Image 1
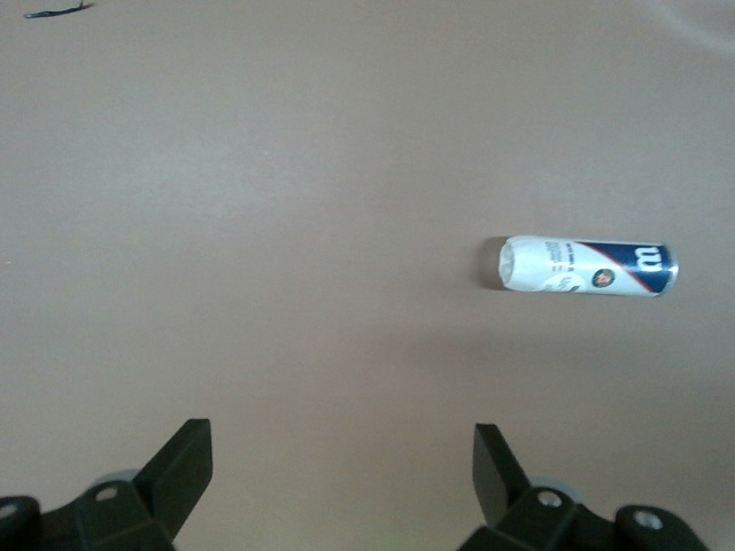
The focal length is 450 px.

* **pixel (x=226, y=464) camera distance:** 662 millimeters.
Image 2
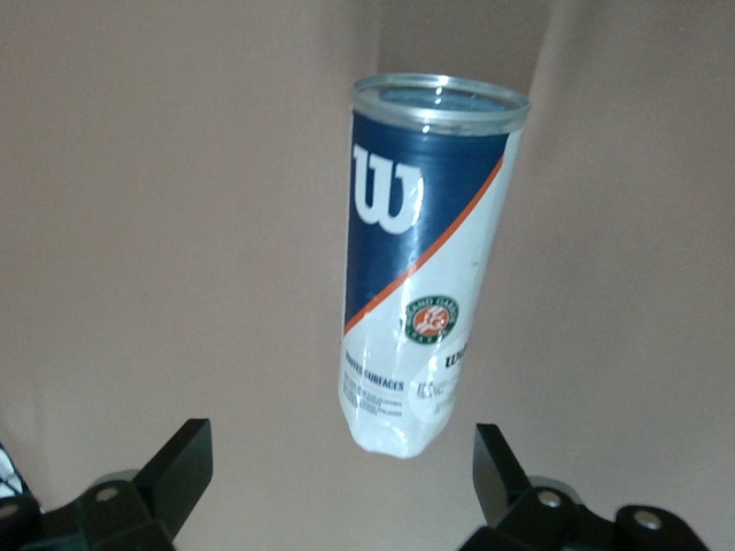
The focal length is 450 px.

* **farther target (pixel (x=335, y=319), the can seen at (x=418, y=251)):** Pixel (x=335, y=319).
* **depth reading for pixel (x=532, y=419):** 333 millimeters.
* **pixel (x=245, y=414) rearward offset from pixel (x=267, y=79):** 162 millimeters.
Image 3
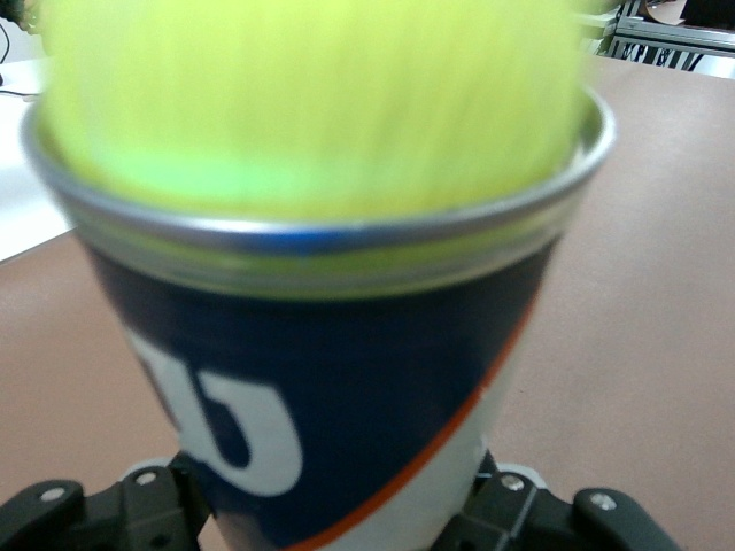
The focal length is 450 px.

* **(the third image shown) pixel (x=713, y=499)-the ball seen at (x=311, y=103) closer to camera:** The ball seen at (x=311, y=103).
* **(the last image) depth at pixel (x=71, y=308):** 319 millimeters.
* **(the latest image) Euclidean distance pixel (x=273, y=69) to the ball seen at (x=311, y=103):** 7 millimeters.
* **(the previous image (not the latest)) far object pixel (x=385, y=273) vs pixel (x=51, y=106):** Pixel (x=51, y=106).
